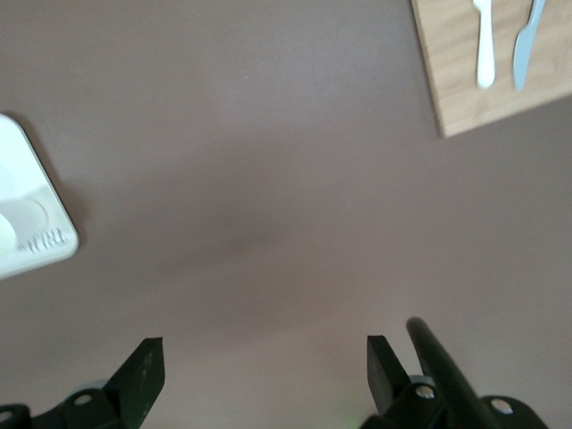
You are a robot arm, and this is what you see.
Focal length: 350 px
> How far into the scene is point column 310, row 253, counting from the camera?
55.1 cm
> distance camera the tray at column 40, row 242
52.3 cm
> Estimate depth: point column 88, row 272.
54.7 cm
